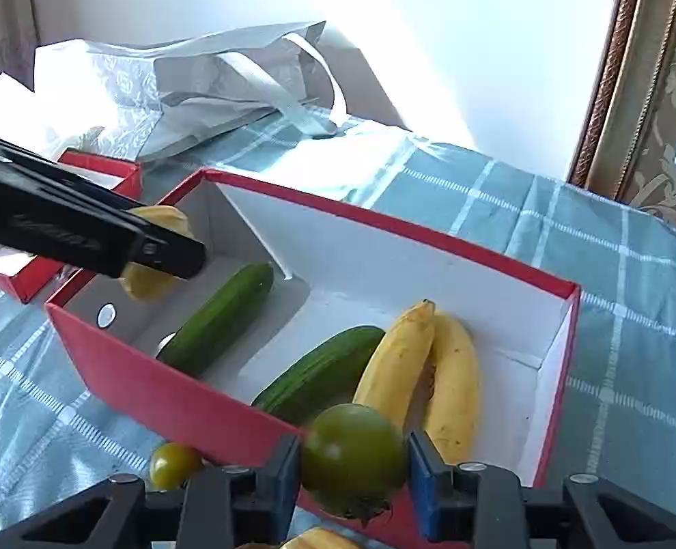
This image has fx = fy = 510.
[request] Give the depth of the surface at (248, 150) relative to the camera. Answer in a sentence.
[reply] The surface at (248, 150) lies at roughly 604 mm from the camera.
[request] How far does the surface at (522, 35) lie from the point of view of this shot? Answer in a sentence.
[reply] The distance from the camera to the surface at (522, 35) is 633 mm.
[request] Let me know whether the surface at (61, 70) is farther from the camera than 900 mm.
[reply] no
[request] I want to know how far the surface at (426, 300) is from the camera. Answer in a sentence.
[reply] The photo places the surface at (426, 300) at a depth of 362 mm.
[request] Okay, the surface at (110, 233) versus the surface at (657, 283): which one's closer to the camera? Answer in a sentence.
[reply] In this photo, of the surface at (110, 233) and the surface at (657, 283), the one closer to the camera is the surface at (110, 233).
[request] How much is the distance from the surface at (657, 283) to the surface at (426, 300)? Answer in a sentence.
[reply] The estimated distance from the surface at (426, 300) to the surface at (657, 283) is 279 mm.
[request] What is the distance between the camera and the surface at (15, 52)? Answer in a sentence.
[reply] In this image, the depth of the surface at (15, 52) is roughly 1020 mm.
